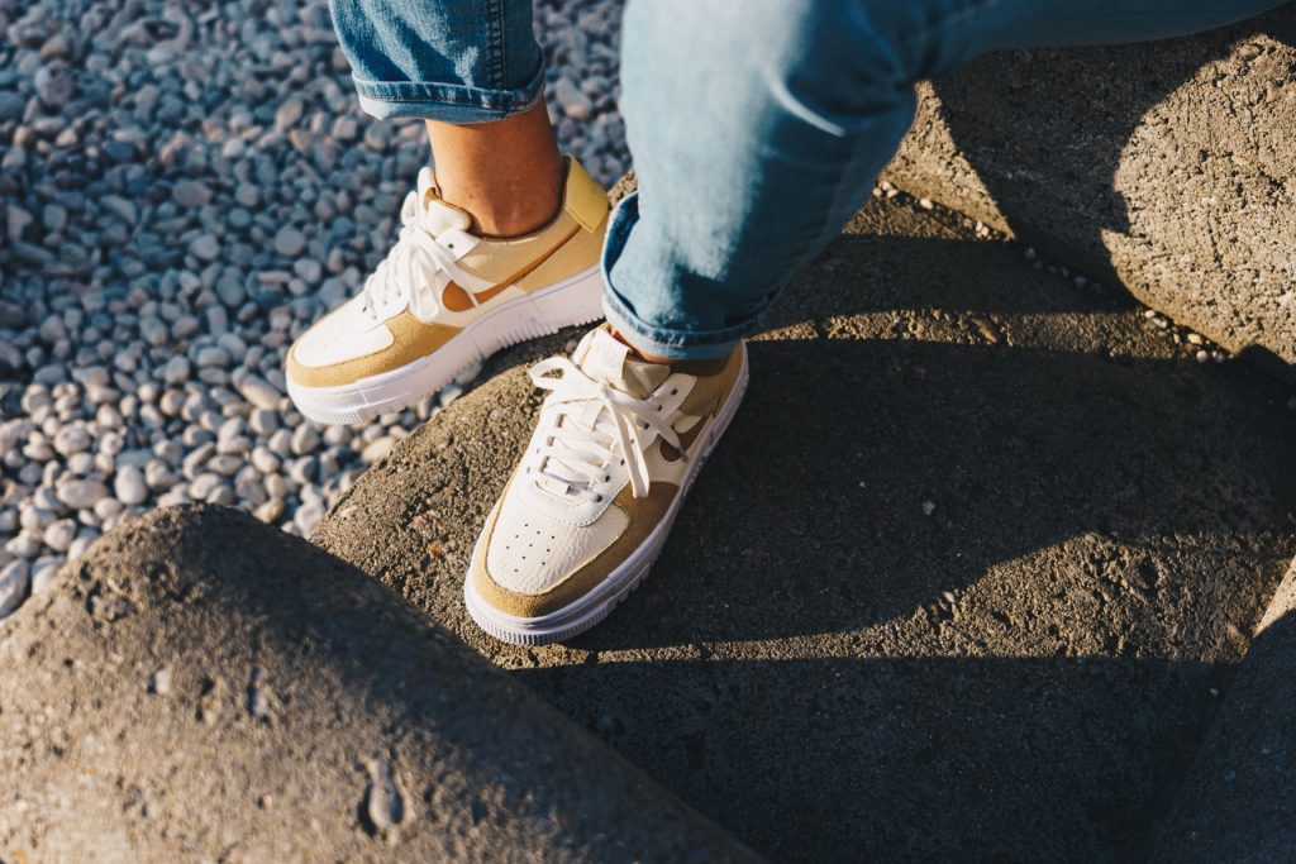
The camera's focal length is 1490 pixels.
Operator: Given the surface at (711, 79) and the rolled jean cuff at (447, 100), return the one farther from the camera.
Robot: The rolled jean cuff at (447, 100).
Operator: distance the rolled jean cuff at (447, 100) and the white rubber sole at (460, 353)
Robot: 21.0 cm.
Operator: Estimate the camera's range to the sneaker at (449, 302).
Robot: 109.2 cm.
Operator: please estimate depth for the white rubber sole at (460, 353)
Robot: 112.0 cm.
